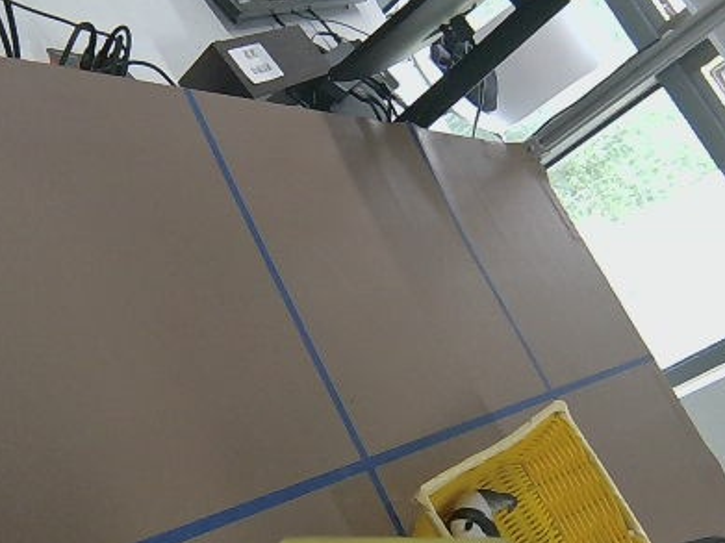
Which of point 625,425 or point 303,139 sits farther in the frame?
point 625,425

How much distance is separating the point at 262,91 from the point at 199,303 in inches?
15.95

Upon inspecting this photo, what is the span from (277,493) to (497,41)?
2.516 feet

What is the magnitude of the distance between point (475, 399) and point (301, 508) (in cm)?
32.9

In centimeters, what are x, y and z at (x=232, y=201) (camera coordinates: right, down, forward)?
(-11.9, -6.5, 78.8)

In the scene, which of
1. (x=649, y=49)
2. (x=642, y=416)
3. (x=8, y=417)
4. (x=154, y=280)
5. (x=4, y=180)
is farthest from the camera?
(x=649, y=49)

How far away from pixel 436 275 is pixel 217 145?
317 mm

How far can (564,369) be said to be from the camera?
112.8 cm

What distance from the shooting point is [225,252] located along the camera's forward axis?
2.421 ft

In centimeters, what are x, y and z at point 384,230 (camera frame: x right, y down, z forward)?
(2.4, -4.5, 97.3)

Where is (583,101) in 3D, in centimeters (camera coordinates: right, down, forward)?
(35.9, -27.8, 147.9)

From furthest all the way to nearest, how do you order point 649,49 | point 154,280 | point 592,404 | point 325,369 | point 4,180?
point 649,49, point 592,404, point 325,369, point 154,280, point 4,180

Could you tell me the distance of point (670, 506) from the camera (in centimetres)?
113.9

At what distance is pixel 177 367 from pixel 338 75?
541 mm

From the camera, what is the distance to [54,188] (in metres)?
0.629

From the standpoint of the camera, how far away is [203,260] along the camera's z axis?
2.335ft

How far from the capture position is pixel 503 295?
3.648ft

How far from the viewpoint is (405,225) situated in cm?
101.7

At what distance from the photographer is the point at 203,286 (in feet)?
2.273

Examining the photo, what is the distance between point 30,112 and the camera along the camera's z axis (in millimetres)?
653

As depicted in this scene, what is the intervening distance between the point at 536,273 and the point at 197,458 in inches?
29.64

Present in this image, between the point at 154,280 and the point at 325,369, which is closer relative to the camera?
the point at 154,280

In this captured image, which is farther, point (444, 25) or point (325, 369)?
point (444, 25)
